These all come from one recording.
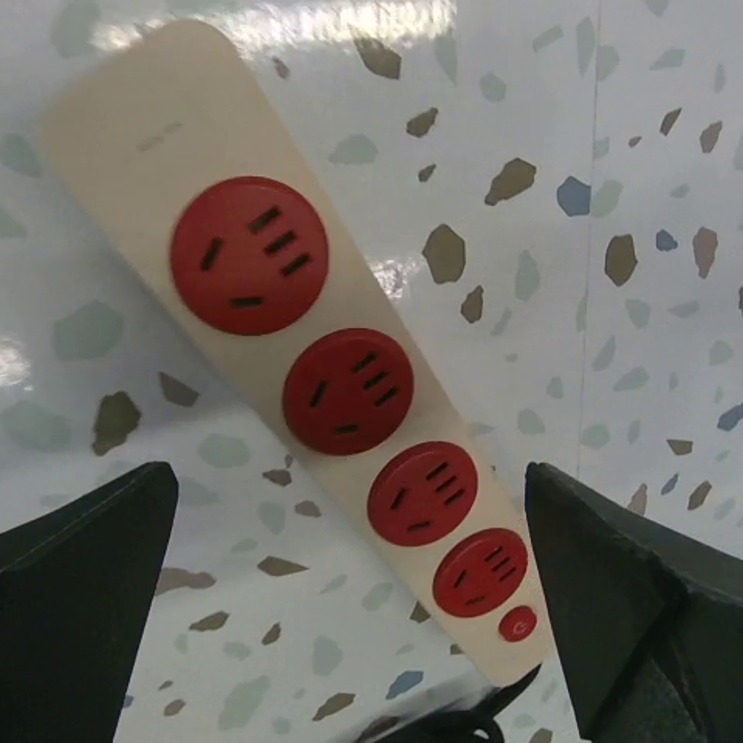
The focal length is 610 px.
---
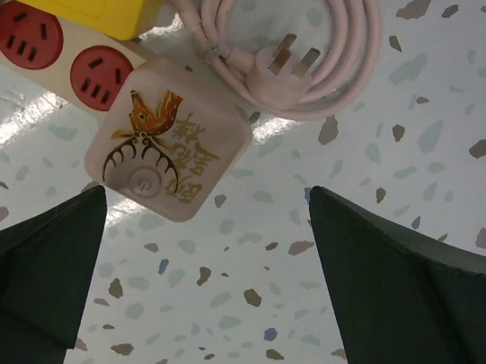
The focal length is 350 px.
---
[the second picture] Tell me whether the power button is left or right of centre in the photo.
Left
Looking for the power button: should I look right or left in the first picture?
Right
